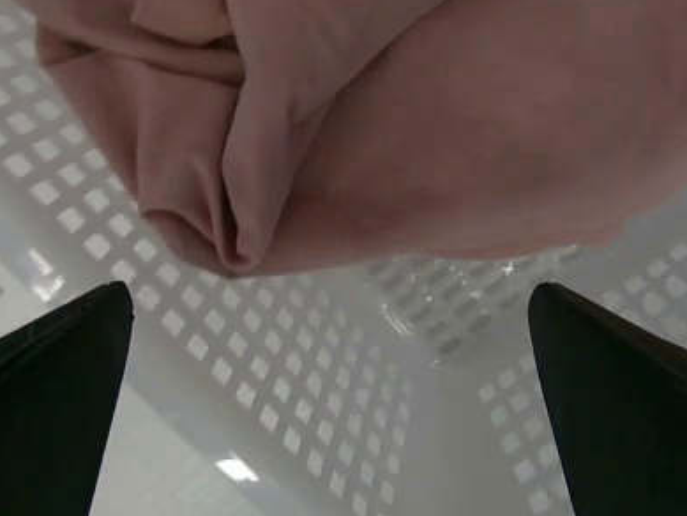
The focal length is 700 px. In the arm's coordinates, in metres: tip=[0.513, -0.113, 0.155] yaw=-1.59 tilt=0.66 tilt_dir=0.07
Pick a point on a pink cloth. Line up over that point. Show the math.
Pink cloth: pixel (359, 20)
Going straight down, the gripper lands at: (348, 221)
Gap right in the picture ≈ 0.003 m
Gap up in the picture ≈ 0.062 m
Picture right, in the arm's axes = (cos(yaw), sin(yaw)) = (cos(-1.59), sin(-1.59)) = (-0.019, -1.000)
Picture up, in the arm's axes = (-sin(yaw), cos(yaw)) = (1.000, -0.019)
Move = gap right * picture right + gap up * picture up = 0.003 * (-0.019, -1.000) + 0.062 * (1.000, -0.019) = (0.062, -0.004) m
Target = tip + move = (0.513, -0.113) + (0.062, -0.004) = (0.575, -0.117) m
Distance to move = sqrt(0.062^2 + (-0.004)^2) = 0.062 m
Lined up before the move (within 0.02 m)? 0.062 >= 0.02, so no
